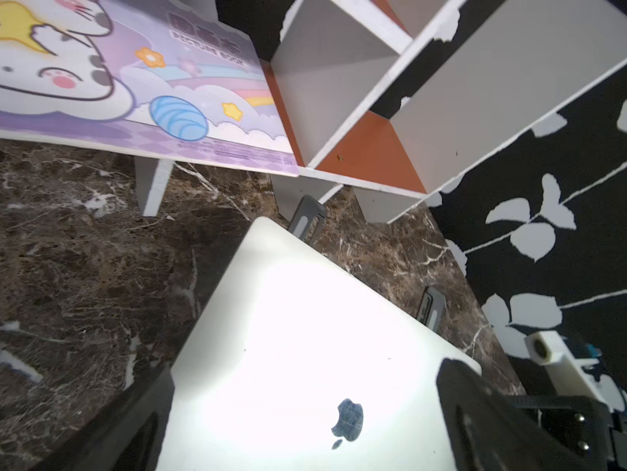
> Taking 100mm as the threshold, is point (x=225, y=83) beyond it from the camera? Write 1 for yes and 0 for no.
1
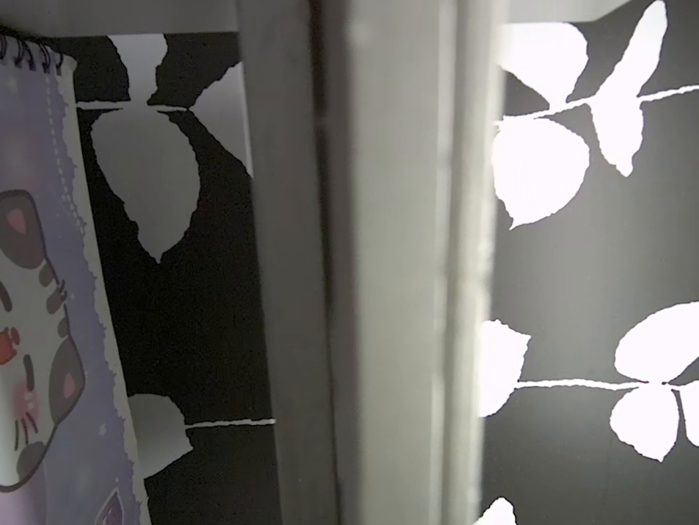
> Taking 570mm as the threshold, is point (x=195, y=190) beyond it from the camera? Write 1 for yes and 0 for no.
0
